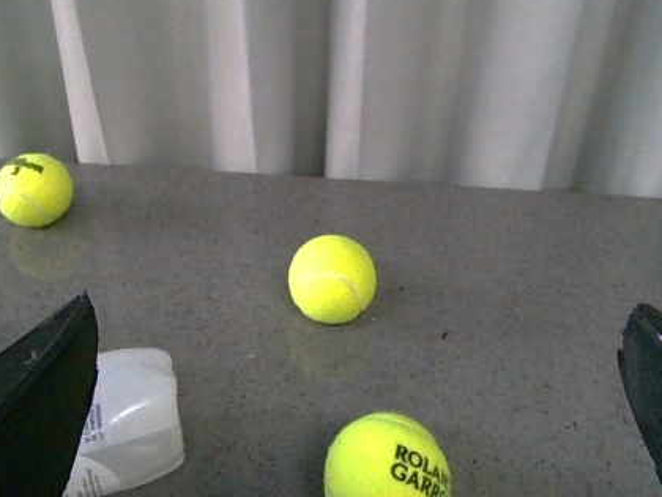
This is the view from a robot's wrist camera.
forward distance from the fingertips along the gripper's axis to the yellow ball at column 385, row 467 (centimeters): 12
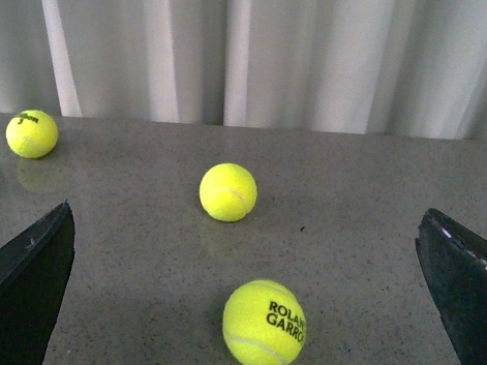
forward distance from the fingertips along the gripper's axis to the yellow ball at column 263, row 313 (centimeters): 12
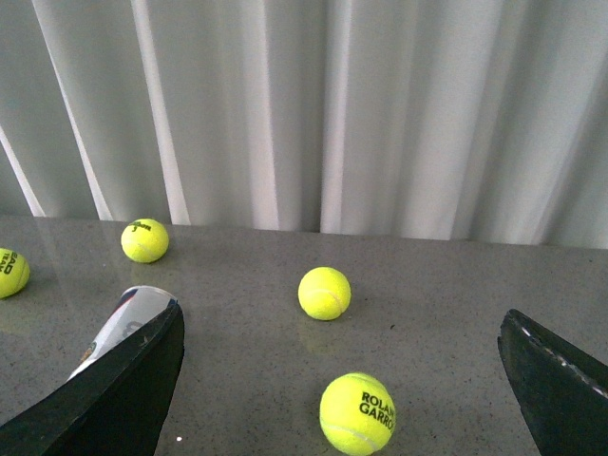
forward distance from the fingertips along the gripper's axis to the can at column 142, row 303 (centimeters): 23
